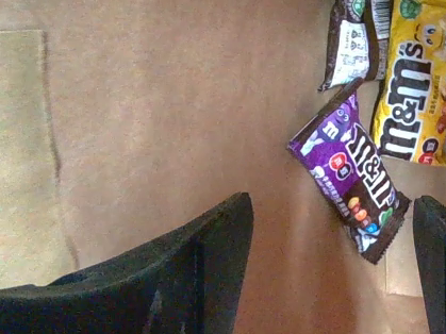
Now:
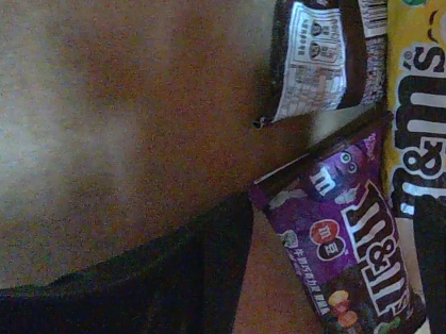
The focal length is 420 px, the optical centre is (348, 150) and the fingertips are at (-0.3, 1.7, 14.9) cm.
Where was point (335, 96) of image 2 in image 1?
[363, 72]
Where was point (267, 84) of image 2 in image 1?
[325, 65]
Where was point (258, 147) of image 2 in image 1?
[319, 102]
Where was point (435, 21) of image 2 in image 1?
[419, 30]
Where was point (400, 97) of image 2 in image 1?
[395, 72]
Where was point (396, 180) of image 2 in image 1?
[386, 126]
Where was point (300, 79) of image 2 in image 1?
[345, 62]
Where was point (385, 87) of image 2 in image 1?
[387, 67]
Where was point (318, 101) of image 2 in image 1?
[354, 75]
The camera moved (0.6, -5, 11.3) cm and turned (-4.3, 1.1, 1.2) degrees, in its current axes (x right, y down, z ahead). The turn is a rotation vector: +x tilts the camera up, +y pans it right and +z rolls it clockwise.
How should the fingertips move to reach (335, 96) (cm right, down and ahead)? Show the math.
Same point in image 1: (363, 72)
Lens distortion: small
With the camera's turn undone = (363, 72) rotated by (4.3, -1.1, -1.2) degrees = (353, 39)
Disparity in y = 39 - 96 = -57 px
Pixels from centre = 39 - 150 = -111 px
Depth = (focal length * move down - pixels from centre * move ahead) / disparity = (420 * (-5) - (-111) * 11.3) / (-57) = (-2100 - (-1254.3)) / (-57) = -845.7 / (-57) = 14.8 cm
Right of the camera = (x - centre x) * depth / focal length = (335 - 348) * 14.8 / 420 = -0.5 cm
Down from the camera = (y - centre y) * depth / focal length = (96 - 150) * 14.8 / 420 = -1.9 cm
From the fingertips = (right, down, depth) - fingertips = (-0.5, -1.9, 14.8) - (-0.3, 1.7, 14.9) = (-0.2, -3.6, -0.1) cm
Between the fingers? no
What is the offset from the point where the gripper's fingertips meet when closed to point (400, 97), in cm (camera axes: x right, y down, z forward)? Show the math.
Same point in image 1: (395, 72)
Lens distortion: small
With the camera's turn undone = (395, 72) rotated by (4.3, -1.1, -1.2) degrees = (386, 38)
Disparity in y = 38 - 97 = -59 px
Pixels from centre = 38 - 150 = -112 px
Depth = (focal length * move down - pixels from centre * move ahead) / disparity = (420 * (-5) - (-112) * 11.3) / (-59) = (-2100 - (-1265.6)) / (-59) = -834.4 / (-59) = 14.1 cm
Right of the camera = (x - centre x) * depth / focal length = (400 - 348) * 14.1 / 420 = 1.7 cm
Down from the camera = (y - centre y) * depth / focal length = (97 - 150) * 14.1 / 420 = -1.8 cm
From the fingertips = (right, down, depth) - fingertips = (1.7, -1.8, 14.1) - (-0.3, 1.7, 14.9) = (2.0, -3.5, -0.8) cm
Between the fingers? no
